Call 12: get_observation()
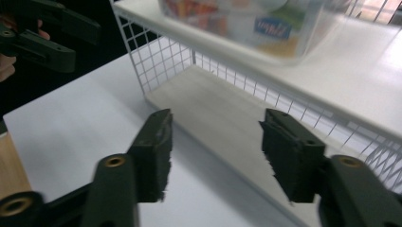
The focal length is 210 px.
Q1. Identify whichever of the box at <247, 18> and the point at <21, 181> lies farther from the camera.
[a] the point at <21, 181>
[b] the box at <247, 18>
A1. a

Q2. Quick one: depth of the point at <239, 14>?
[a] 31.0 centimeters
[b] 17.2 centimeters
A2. b

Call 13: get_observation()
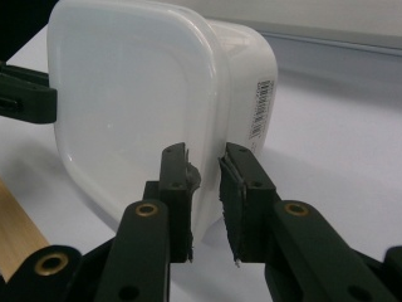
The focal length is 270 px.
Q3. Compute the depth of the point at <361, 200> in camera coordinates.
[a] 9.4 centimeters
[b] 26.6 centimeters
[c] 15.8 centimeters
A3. c

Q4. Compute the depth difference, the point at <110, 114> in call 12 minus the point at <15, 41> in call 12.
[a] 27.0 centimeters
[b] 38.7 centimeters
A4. a

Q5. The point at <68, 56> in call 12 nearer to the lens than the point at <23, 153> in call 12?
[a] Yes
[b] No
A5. a

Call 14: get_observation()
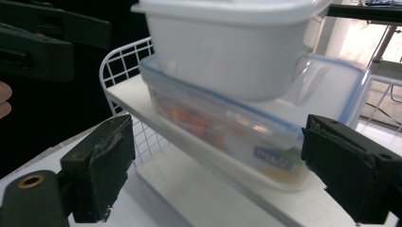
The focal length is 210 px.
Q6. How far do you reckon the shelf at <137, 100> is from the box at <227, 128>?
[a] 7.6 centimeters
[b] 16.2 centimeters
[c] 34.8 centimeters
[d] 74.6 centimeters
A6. b

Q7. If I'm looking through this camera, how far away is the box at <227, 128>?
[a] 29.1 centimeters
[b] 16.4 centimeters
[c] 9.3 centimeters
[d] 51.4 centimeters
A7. b

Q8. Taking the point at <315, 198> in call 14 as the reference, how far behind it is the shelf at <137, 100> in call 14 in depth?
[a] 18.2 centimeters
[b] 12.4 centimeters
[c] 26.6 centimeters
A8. b

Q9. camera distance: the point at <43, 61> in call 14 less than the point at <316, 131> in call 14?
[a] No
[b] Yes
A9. a

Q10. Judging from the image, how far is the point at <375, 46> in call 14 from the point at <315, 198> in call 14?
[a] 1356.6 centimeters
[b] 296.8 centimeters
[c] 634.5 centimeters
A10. b

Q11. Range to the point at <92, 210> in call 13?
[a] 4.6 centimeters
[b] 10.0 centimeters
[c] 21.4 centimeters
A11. c

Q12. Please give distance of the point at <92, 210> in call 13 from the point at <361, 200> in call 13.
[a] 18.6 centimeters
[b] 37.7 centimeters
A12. a

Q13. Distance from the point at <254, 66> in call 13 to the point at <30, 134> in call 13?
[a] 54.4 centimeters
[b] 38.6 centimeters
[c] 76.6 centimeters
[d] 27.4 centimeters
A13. d

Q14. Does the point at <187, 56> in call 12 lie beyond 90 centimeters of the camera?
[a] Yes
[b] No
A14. b

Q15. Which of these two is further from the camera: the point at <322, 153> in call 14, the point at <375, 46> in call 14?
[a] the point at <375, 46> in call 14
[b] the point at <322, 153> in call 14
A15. a

